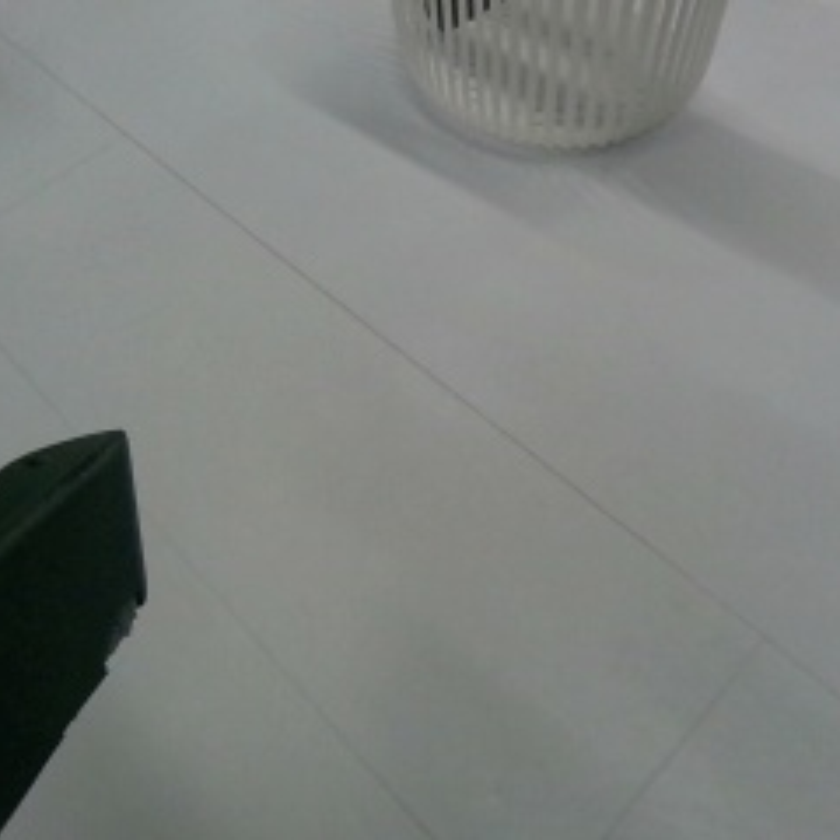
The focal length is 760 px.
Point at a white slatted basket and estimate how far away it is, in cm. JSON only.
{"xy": [561, 75], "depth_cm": 25.7}
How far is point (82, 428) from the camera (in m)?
0.245
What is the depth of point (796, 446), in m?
0.222
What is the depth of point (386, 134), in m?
0.305
